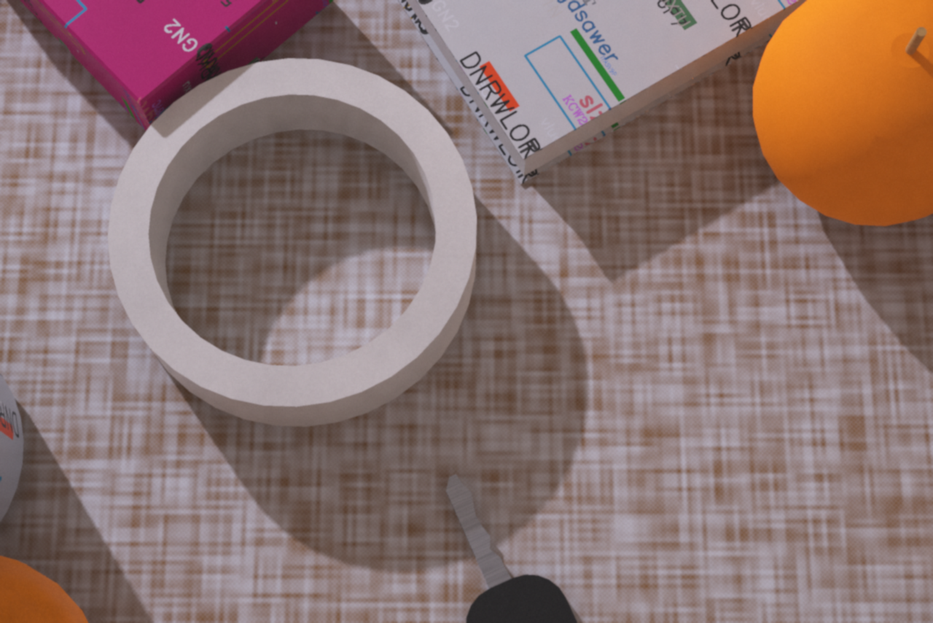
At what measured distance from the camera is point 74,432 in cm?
42.2

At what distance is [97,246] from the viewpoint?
17.19 inches

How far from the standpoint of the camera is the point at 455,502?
1.356ft

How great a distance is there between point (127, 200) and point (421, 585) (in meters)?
0.128

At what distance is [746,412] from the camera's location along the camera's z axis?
423 mm

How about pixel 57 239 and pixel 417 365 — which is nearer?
pixel 417 365

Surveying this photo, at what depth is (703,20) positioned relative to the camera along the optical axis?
0.435 metres

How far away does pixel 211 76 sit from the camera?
43.6cm

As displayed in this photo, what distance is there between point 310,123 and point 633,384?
11.7 centimetres

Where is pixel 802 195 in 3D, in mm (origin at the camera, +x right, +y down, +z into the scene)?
(89, -30, 412)

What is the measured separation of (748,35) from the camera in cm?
44.4

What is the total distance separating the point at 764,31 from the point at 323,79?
0.421ft

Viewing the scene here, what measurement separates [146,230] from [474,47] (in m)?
0.103

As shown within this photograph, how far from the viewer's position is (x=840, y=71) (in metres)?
0.389

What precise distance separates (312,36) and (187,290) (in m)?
0.084

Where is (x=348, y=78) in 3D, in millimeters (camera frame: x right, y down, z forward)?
(-32, -63, 425)

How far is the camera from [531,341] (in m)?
0.429

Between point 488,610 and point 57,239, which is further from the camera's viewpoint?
point 57,239

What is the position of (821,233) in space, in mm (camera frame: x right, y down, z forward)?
(99, -22, 438)

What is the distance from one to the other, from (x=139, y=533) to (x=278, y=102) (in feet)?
0.400
